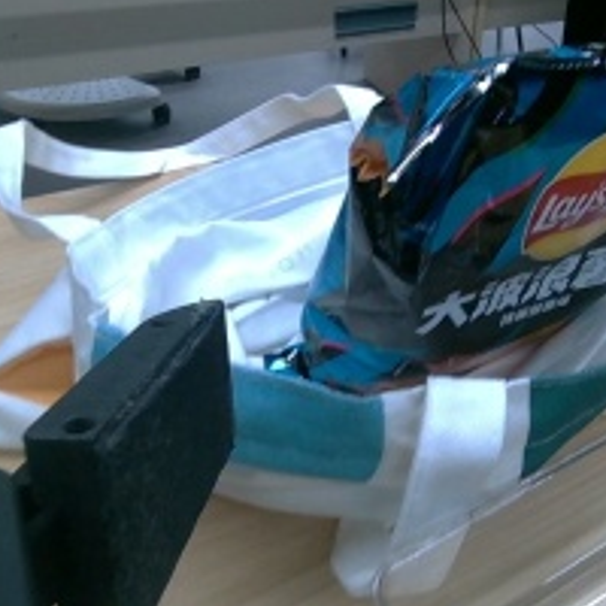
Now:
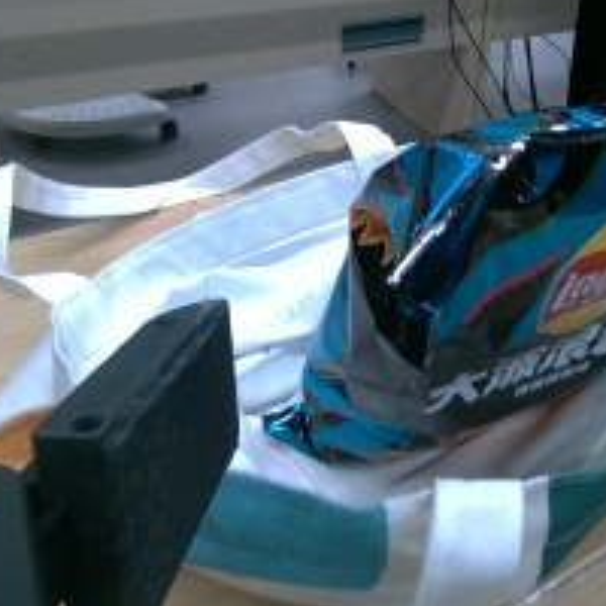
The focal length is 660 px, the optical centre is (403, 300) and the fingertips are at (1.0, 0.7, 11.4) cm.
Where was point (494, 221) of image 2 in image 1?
[480, 139]
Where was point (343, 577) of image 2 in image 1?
[343, 467]
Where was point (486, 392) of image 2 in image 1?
[474, 316]
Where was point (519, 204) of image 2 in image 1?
[503, 124]
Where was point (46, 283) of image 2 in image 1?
[61, 223]
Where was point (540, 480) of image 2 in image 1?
[522, 381]
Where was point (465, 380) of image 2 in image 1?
[455, 300]
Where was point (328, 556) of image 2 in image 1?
[330, 444]
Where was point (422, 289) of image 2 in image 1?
[416, 211]
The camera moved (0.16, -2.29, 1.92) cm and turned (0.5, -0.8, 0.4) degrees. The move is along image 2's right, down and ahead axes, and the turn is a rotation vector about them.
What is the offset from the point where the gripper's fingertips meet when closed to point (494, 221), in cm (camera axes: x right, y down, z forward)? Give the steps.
In image 1: (480, 139)
Lens distortion: small
Corrected for the turn = (480, 139) rotated by (-0.5, 0.8, -0.4) degrees = (488, 144)
Parallax in y = 144 - 221 = -77 px
Pixels from centre = 144 - 300 = -156 px
Depth = (focal length × move down - pixels from centre × move ahead) / parallax = (660 × (-2.29) - (-156) × 1.92) / (-77) = (-1511.4 - (-299.52)) / (-77) = -1211.88 / (-77) = 15.7 cm
Right of the camera = (x - centre x) × depth / focal length = (494 - 403) × 15.7 / 660 = 2.2 cm
Down from the camera = (y - centre y) × depth / focal length = (221 - 300) × 15.7 / 660 = -1.9 cm
From the fingertips = (right, down, depth) - fingertips = (2.2, -1.9, 15.7) - (1.0, 0.7, 11.4) = (1.2, -2.6, 4.3) cm
Between the fingers? no
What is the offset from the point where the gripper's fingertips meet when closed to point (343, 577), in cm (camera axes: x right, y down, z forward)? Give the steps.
In image 1: (343, 467)
Lens distortion: small
Corrected for the turn = (343, 467) rotated by (-0.5, 0.8, -0.4) degrees = (353, 473)
Parallax in y = 473 - 577 = -104 px
Pixels from centre = 473 - 300 = 173 px
Depth = (focal length × move down - pixels from centre × move ahead) / parallax = (660 × (-2.29) - 173 × 1.92) / (-104) = (-1511.4 - 332.16) / (-104) = -1843.56 / (-104) = 17.7 cm
Right of the camera = (x - centre x) × depth / focal length = (343 - 403) × 17.7 / 660 = -1.6 cm
Down from the camera = (y - centre y) × depth / focal length = (577 - 300) × 17.7 / 660 = 7.4 cm
From the fingertips = (right, down, depth) - fingertips = (-1.6, 7.4, 17.7) - (1.0, 0.7, 11.4) = (-2.6, 6.7, 6.3) cm
Between the fingers? no
